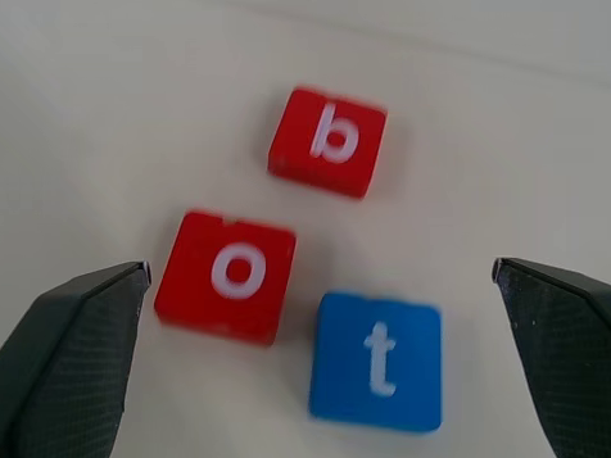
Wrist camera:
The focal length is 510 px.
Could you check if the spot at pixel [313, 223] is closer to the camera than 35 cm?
Yes.
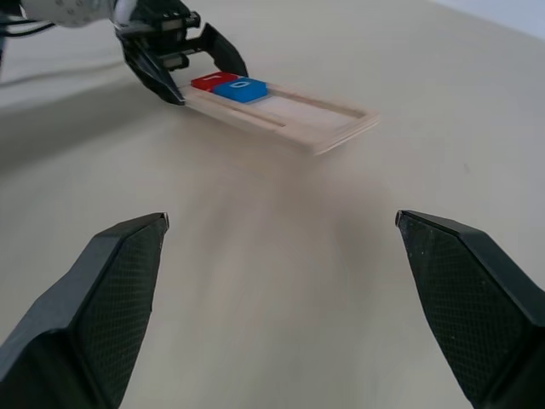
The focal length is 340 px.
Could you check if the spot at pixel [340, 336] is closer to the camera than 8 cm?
No.
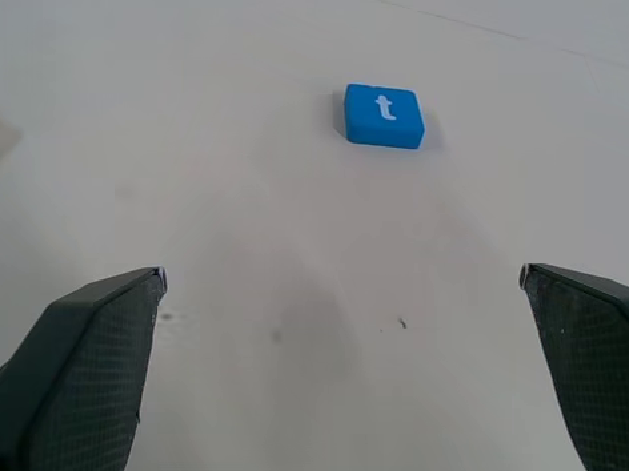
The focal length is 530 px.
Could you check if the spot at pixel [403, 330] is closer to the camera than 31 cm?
Yes.
